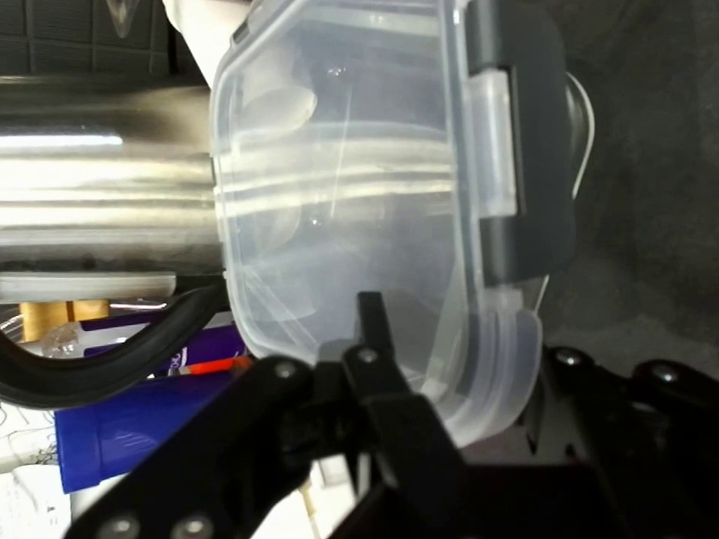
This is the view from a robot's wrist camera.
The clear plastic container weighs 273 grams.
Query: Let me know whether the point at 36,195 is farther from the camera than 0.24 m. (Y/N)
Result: Y
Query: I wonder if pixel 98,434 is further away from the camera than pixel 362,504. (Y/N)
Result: Y
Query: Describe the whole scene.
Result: A clear plastic container with a dark grey clip sits in front of a black gripper. Beside it is a shiny metal cylinder with a curved black part nearby, and below that are a blue object and some purple and orange items. The surface on the right is dark grey.
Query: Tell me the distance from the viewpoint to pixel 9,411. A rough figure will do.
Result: Somewhere near 0.82 m.
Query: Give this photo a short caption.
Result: Gripper at a clear plastic container
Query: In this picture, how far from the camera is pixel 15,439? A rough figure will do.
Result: Roughly 0.84 m.
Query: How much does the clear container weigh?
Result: The clear container weighs 273 grams.
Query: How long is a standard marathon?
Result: A standard marathon is about 42.2 kilometres long.
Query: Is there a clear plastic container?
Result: Yes, there is.
